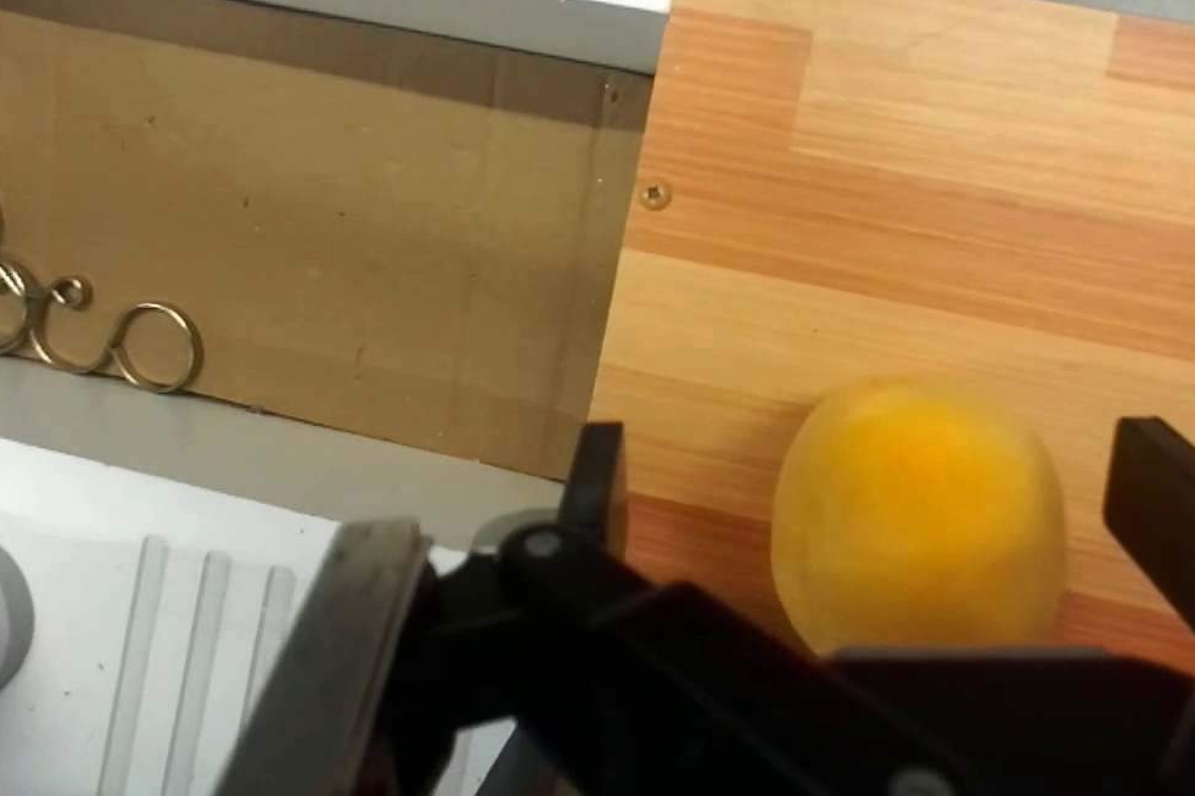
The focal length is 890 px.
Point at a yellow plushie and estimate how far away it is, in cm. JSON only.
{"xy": [915, 502], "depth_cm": 17.5}
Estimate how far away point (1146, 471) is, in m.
0.148
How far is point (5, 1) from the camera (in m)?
0.333
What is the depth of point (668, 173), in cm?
23.0
